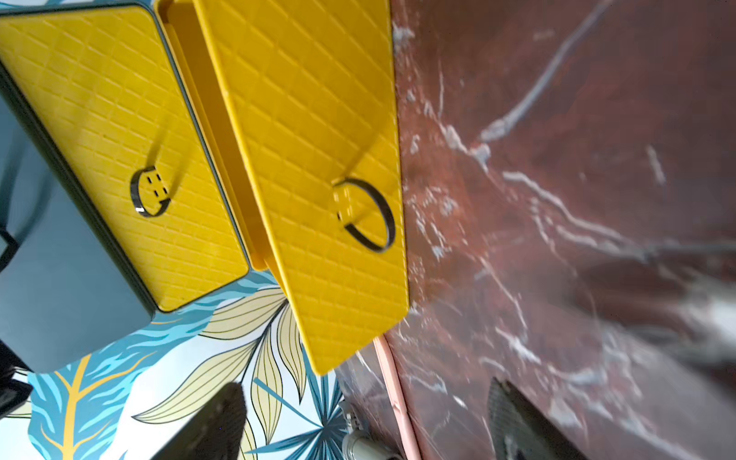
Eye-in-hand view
- Quick one: depth of the point at (373, 190)? (in cm) Format: JSON
- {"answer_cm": 14.4}
- distance from camera to the point at (456, 414)? (in cm) Format: JSON
- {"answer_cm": 19.9}
- What's the depth of the point at (604, 283) in this frame? (in cm) Format: JSON
- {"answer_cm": 8.7}
- the point at (23, 78) or the point at (122, 277) nearer to camera
Format: JSON
- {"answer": "point at (23, 78)"}
- how far apart the point at (122, 277) and the point at (456, 414)
(in cm) Format: JSON
- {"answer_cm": 23.4}
- Depth order question: does the point at (647, 112) come after the point at (13, 399) going away from the camera? Format: JSON
- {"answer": false}
